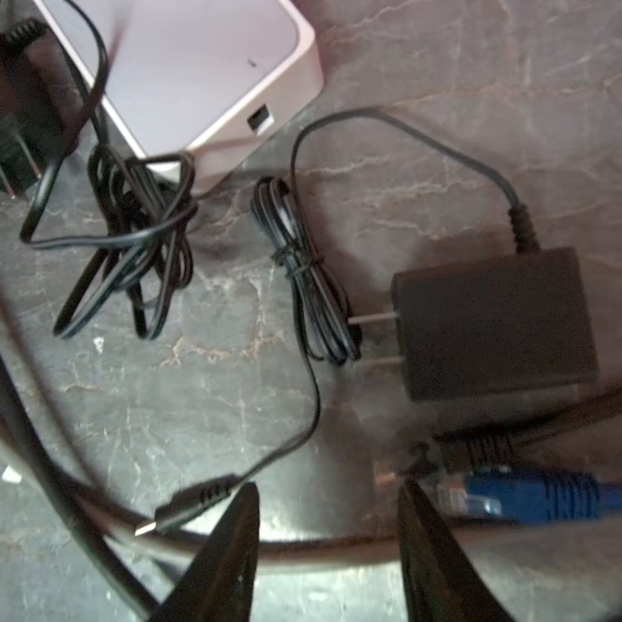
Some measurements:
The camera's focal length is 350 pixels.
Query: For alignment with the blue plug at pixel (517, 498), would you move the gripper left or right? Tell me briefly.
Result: In this image, the blue plug at pixel (517, 498) sits on the gripper's right.
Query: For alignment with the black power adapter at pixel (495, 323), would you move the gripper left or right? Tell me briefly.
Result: In this image, the black power adapter at pixel (495, 323) sits on the gripper's right.
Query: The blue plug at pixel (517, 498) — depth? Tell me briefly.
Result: From the viewpoint of this photo, the blue plug at pixel (517, 498) is 4.1 inches away.
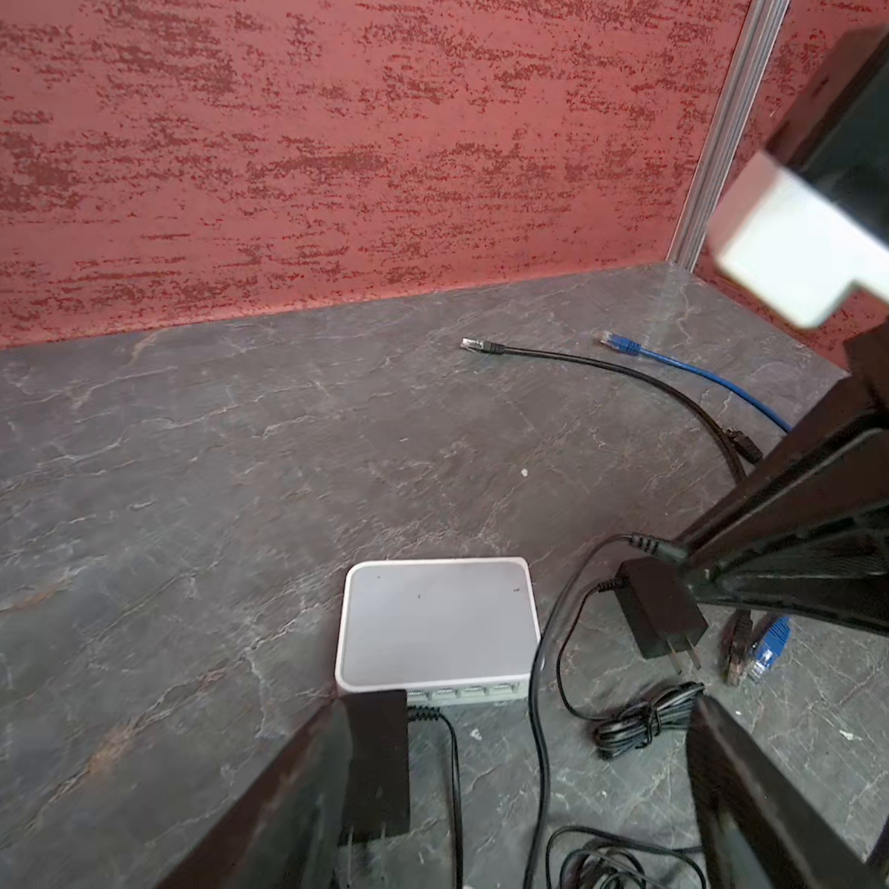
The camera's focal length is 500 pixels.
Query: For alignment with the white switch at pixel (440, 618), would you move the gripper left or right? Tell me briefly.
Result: In this image, the white switch at pixel (440, 618) sits on the gripper's left.
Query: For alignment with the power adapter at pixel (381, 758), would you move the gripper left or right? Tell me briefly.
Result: In this image, the power adapter at pixel (381, 758) sits on the gripper's left.
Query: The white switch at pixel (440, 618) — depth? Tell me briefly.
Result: From the viewpoint of this photo, the white switch at pixel (440, 618) is 10.5 inches away.
